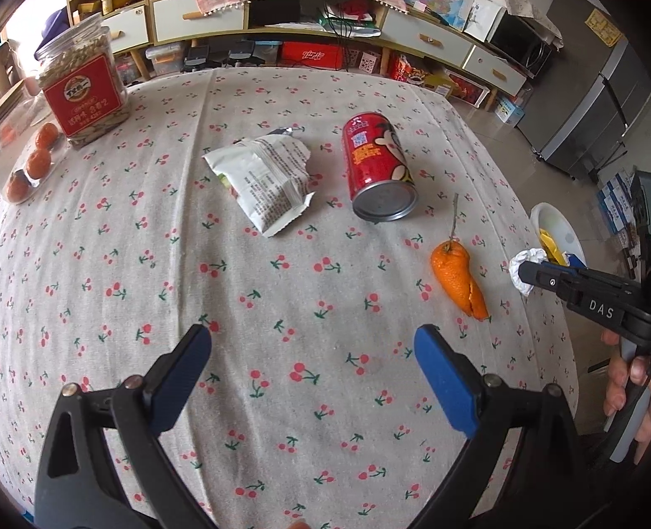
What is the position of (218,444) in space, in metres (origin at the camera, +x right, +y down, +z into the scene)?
(-0.062, 0.109, 0.116)

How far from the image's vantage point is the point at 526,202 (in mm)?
841

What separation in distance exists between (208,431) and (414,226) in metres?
0.218

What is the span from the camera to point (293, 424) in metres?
0.134

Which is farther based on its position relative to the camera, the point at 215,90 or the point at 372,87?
the point at 372,87

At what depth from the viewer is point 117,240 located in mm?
149

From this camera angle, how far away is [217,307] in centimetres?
15.3

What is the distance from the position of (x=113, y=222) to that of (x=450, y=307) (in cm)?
28.2

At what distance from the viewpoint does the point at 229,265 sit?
167 millimetres

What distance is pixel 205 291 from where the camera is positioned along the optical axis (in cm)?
15.4

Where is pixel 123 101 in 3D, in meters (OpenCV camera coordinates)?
(-0.230, -0.187, 0.179)

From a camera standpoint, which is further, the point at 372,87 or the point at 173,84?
the point at 372,87

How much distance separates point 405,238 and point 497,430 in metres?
0.173

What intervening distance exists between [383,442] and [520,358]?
6.07 inches

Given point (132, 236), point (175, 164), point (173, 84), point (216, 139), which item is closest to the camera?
point (132, 236)

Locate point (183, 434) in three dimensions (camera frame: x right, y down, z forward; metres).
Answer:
(-0.083, 0.104, 0.112)

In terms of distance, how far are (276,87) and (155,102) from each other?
155 mm

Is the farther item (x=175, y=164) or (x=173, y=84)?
(x=173, y=84)

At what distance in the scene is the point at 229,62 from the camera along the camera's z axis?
2.311 feet

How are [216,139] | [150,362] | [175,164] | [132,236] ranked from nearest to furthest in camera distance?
[150,362], [132,236], [175,164], [216,139]

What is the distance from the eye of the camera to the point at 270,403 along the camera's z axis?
0.451ft

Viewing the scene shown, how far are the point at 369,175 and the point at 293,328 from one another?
0.115 meters

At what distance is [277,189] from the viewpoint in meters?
0.182
